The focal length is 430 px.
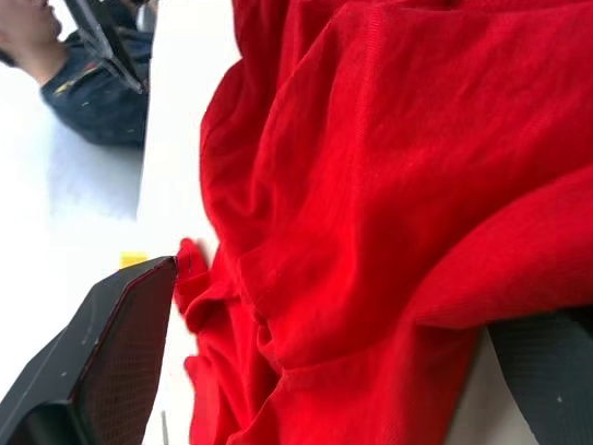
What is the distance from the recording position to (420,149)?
83 mm

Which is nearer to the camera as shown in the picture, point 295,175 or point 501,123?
point 501,123

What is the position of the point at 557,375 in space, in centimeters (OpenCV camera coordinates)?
(4.1, 2.4, 6.9)

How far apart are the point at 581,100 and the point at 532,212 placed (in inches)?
0.77

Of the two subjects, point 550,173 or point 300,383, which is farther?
point 300,383

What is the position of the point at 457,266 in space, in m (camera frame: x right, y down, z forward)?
(0.027, 0.007, 0.073)

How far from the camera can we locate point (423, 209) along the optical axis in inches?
3.20

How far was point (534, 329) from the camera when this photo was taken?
0.233 feet

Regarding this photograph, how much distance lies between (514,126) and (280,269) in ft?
0.23

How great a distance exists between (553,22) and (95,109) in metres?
0.92

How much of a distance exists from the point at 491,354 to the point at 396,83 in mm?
58

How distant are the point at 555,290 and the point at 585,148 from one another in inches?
0.87

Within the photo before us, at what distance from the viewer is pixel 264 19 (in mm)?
197

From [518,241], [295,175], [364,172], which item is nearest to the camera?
[518,241]

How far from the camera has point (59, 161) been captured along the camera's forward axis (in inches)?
33.81

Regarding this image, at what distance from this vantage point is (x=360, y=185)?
89mm

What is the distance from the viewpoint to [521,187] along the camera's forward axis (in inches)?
2.82

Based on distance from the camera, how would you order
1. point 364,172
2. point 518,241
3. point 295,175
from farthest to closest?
1. point 295,175
2. point 364,172
3. point 518,241

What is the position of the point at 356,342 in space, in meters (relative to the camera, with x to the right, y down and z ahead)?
(0.013, 0.027, 0.096)

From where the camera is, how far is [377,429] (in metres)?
0.09

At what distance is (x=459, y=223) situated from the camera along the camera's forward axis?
0.08m

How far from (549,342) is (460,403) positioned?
3.9 centimetres
